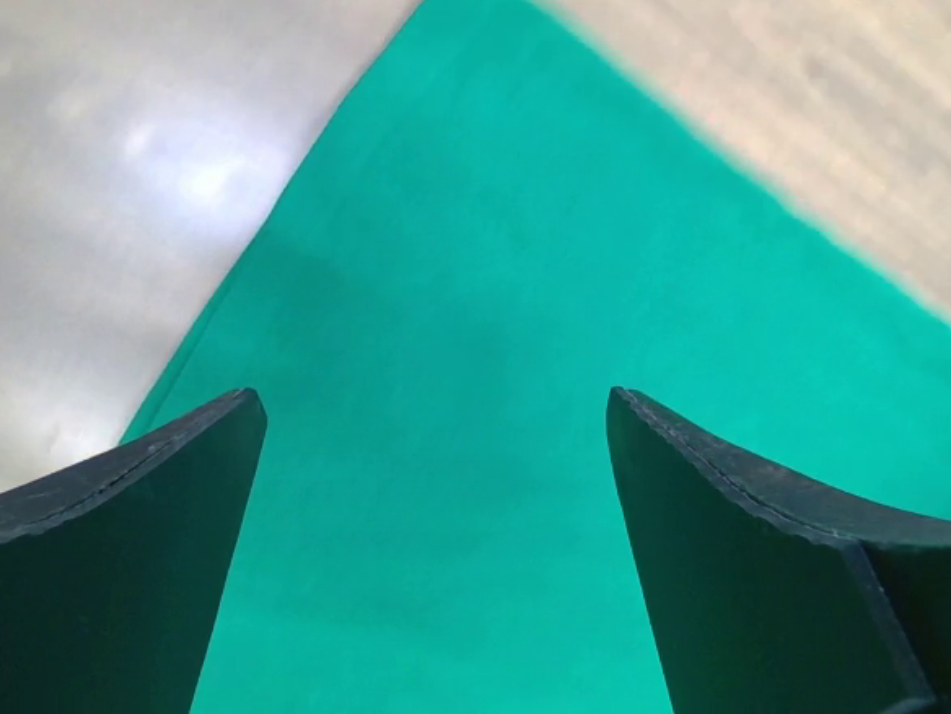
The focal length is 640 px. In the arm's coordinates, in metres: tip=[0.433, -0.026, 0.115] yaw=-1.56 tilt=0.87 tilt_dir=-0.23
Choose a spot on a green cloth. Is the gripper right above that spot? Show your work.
Green cloth: pixel (503, 242)
Going straight down, the gripper lands at: (375, 361)
Offset right in the image ≈ 0.050 m
Offset up in the image ≈ 0.045 m
Image right, in the arm's axes = (cos(yaw), sin(yaw)) = (cos(-1.56), sin(-1.56)) = (0.011, -1.000)
Image up, in the arm's axes = (-sin(yaw), cos(yaw)) = (1.000, 0.011)
Move = offset right · image right + offset up · image up = 0.050 · (0.011, -1.000) + 0.045 · (1.000, 0.011) = (0.046, -0.050) m
Target = tip + move = (0.433, -0.026) + (0.046, -0.050) = (0.479, -0.076) m
Length of the move = √(0.046² + (-0.050)²) = 0.068 m
Lined up (within 0.02 m)? 0.068 ≥ 0.02, so no
